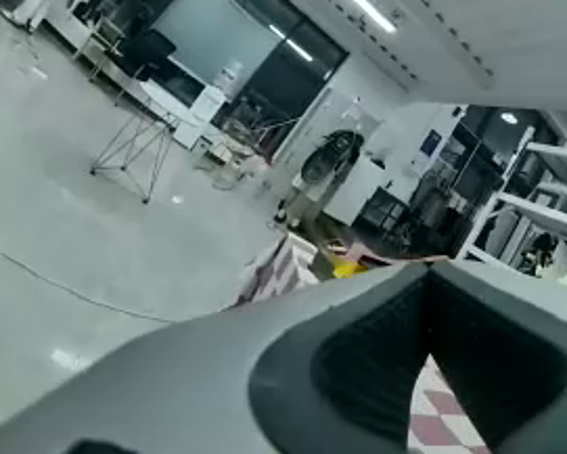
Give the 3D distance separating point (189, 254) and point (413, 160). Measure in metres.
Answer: approx. 4.27 m
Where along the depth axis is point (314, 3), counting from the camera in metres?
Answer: approx. 4.05 m
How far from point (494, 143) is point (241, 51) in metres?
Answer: approx. 5.24 m
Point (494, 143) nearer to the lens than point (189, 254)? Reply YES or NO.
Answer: NO
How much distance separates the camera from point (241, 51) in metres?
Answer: approx. 4.55 m
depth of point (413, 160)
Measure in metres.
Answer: approx. 5.22 m
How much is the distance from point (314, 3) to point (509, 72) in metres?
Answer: approx. 3.13 m
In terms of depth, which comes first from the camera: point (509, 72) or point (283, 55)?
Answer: point (509, 72)
